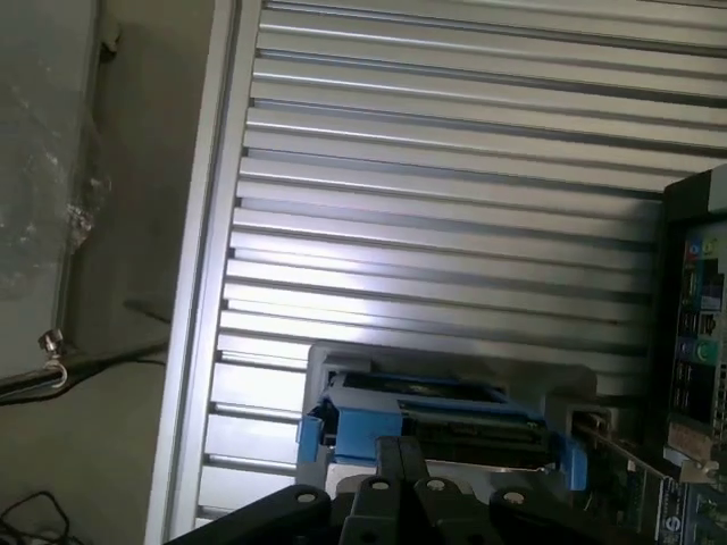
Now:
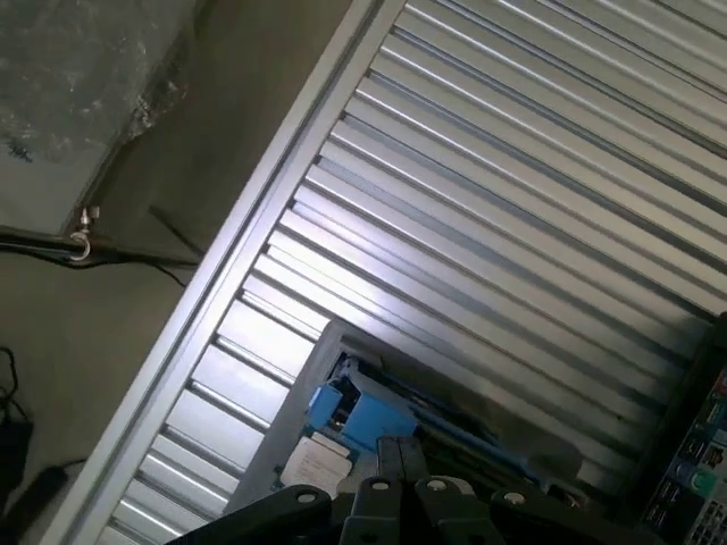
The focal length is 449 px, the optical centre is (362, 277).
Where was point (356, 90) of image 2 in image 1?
[246, 122]
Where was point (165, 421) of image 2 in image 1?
[198, 503]
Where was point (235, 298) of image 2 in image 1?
[215, 361]
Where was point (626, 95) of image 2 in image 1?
[497, 26]
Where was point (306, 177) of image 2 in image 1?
[234, 223]
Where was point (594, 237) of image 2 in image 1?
[522, 167]
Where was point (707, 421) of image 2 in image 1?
[690, 294]
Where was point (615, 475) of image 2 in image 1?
[631, 376]
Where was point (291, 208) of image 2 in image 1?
[232, 257]
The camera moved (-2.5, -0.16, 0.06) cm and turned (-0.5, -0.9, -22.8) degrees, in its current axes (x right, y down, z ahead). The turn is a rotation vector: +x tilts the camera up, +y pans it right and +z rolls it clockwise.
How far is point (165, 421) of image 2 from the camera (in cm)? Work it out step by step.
Same point in image 1: (198, 503)
Lens distortion: small
Corrected for the turn = (198, 503) rotated by (0.5, 0.9, 22.8) degrees = (133, 418)
Disparity in x = 133 - 165 = -32 px
Pixels from centre = 133 - 362 = -229 px
Depth = (focal length * move right - pixels from centre * move ahead) / disparity = (449 * (-2.5) - (-229) * 0.06) / (-32) = (-1122.5 - (-13.74)) / (-32) = -1108.76 / (-32) = 34.6 cm
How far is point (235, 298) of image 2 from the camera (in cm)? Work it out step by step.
Same point in image 1: (215, 361)
Lens distortion: small
Corrected for the turn = (215, 361) rotated by (0.5, 0.9, 22.8) degrees = (203, 295)
Disparity in x = 203 - 235 = -32 px
Pixels from centre = 203 - 362 = -159 px
Depth = (focal length * move right - pixels from centre * move ahead) / disparity = (449 * (-2.5) - (-159) * 0.06) / (-32) = (-1122.5 - (-9.54)) / (-32) = -1112.96 / (-32) = 34.8 cm
